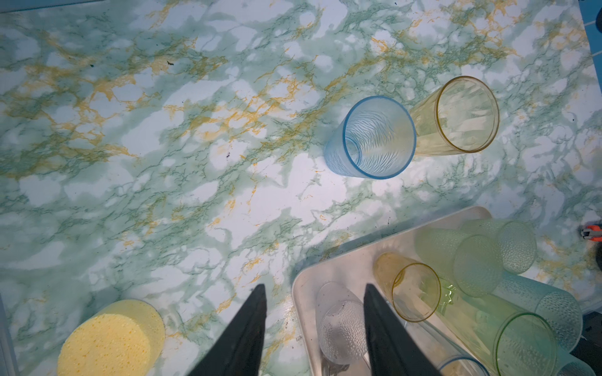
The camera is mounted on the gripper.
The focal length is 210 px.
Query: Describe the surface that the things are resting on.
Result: They are on a white and green marble-patterned surface with yellow veining.
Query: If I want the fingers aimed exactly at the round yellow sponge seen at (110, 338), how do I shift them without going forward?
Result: 252 millimeters to the left; 202 millimeters down.
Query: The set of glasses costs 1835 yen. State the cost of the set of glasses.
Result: The set of glasses costs 1835 yen.
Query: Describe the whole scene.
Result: A camera looks down on a marble-patterned surface, with two dark gripper fingers reaching in from the bottom edge. A blue cup and an amber cup stand close together at the upper right, while a pale tray at the lower right holds several clear, green, amber and blue-tinted cups. A round yellow object sits at the lower left.
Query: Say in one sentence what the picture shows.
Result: The picture shows a gripper above a tray of translucent cups, with two more cups and a round yellow object outside the tray.
